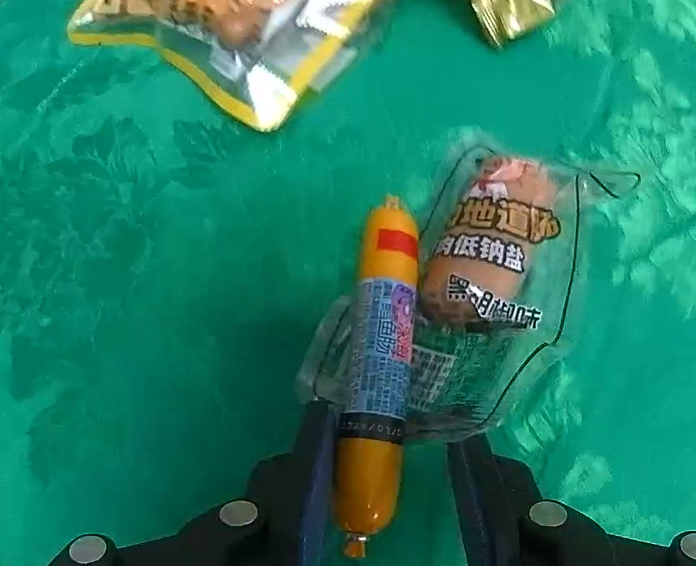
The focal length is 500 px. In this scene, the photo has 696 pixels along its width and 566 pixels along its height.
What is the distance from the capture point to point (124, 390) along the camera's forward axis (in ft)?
0.487

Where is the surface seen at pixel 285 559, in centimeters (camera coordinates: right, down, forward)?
(-1.0, 4.4, 7.1)

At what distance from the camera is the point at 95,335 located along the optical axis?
15.5 cm

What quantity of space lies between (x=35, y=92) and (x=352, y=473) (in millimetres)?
223

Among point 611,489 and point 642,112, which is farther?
point 642,112

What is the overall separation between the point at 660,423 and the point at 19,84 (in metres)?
0.317

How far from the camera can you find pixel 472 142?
18.6 centimetres

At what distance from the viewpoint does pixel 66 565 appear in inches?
2.39

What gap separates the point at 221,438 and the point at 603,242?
0.149 m

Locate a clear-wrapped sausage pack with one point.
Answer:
(480,285)

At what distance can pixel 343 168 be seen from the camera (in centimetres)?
18.0

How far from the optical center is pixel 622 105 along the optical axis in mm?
197

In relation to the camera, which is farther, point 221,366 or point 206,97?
point 206,97

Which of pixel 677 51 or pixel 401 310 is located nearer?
pixel 401 310

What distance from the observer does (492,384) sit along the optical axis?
0.468 ft

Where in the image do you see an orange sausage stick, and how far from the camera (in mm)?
(379, 367), 124 mm

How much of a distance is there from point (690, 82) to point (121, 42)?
0.293 m

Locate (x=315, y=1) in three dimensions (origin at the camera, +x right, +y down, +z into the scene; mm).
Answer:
(-14, -105, 168)

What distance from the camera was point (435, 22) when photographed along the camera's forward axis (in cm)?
21.4
